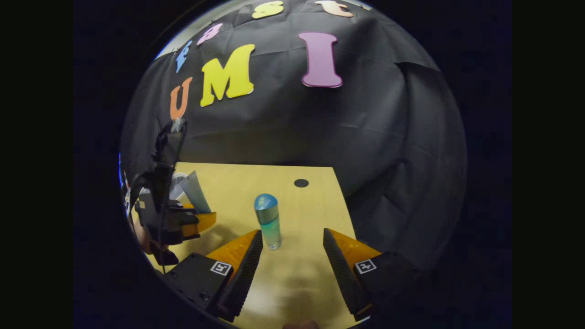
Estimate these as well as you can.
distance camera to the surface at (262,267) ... 23.1cm
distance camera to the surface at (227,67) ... 49.4cm
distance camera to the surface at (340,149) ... 63.3cm
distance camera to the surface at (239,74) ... 50.5cm
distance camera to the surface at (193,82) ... 56.3cm
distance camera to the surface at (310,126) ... 59.3cm
